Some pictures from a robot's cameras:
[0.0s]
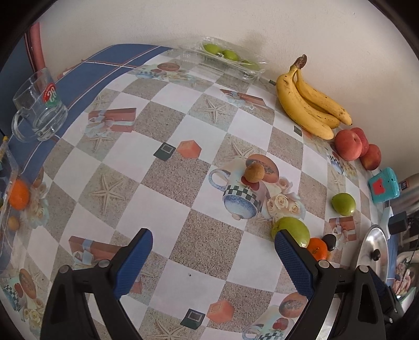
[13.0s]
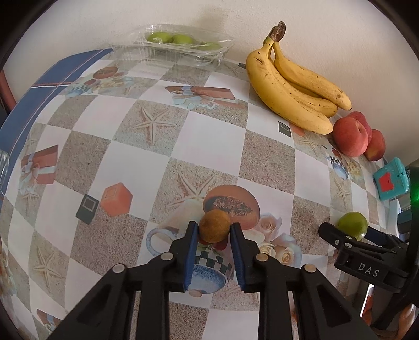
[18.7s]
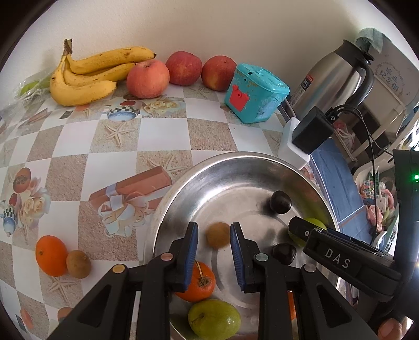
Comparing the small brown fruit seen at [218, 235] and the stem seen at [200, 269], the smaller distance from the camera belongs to the stem.
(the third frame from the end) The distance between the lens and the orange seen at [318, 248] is 151 mm.
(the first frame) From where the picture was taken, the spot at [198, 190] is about 184 mm away.
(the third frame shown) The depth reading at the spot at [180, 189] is 133 mm.
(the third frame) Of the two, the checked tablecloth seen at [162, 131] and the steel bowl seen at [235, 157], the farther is the checked tablecloth.
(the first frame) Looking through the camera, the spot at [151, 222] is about 159 mm away.
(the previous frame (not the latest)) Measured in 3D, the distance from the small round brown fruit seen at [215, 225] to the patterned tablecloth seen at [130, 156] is 98 mm.
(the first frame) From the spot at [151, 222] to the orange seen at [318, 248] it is 196 mm.
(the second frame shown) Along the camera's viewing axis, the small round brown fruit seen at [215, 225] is 112 mm out.
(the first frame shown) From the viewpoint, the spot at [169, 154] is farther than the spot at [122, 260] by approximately 124 mm.
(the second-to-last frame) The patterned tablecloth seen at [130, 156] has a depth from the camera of 135 mm.
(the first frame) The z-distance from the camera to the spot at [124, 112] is 204 mm.
